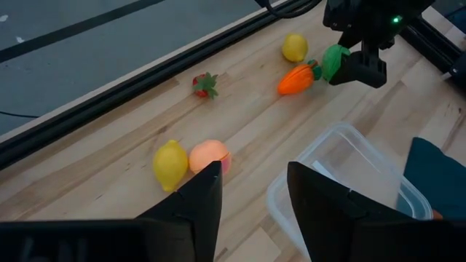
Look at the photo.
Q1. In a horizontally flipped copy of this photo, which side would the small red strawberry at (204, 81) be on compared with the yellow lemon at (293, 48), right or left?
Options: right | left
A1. right

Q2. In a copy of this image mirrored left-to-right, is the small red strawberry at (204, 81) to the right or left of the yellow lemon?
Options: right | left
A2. right

